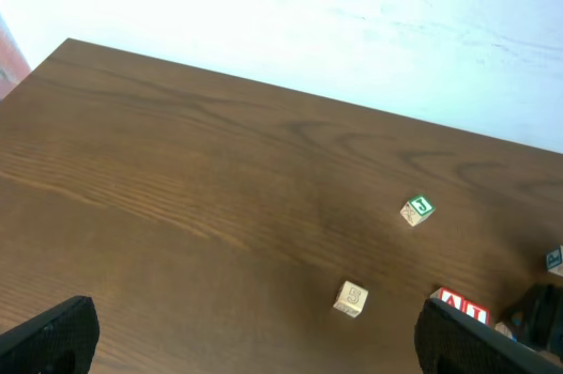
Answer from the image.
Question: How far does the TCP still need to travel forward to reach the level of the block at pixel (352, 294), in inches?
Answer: 10.2in.

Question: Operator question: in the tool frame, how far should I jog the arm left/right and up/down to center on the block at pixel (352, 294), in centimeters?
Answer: Right 12.2cm, then down 22.9cm.

